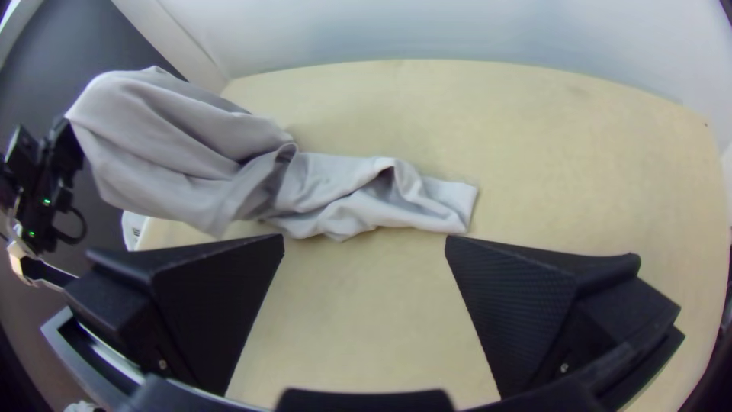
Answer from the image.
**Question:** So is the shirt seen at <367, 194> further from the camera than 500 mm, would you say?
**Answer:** no

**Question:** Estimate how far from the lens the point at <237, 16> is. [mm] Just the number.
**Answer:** 634

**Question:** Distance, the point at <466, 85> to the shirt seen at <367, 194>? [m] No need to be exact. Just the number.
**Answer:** 0.21

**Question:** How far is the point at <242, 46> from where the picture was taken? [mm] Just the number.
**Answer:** 777

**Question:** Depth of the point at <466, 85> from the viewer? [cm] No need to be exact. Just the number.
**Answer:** 34

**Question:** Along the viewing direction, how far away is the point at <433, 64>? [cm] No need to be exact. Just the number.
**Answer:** 39

